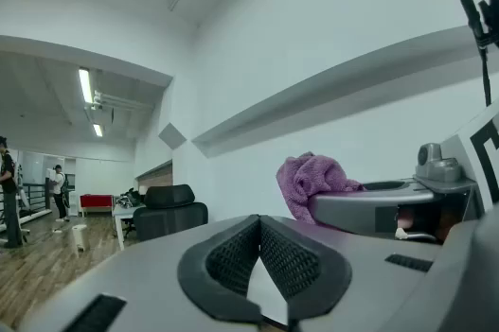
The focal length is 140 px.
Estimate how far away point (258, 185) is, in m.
0.831
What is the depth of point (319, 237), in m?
0.070
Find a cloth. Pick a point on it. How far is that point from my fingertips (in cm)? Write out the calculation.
Where the fingertips would meet: pixel (268, 212), depth ≈ 11.0 cm
Cloth: pixel (311, 174), depth ≈ 12.1 cm
Ahead = object depth − fingertip depth = 12.1 − 11.0 = 1.1 cm
Right of the fingertips ≈ 3.9 cm
Down from the fingertips ≈ -2.9 cm
Distance = √(ahead² + right² + down²) = √(1.1² + 3.9² + (-2.9)²) = 5.0 cm
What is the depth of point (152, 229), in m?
0.762
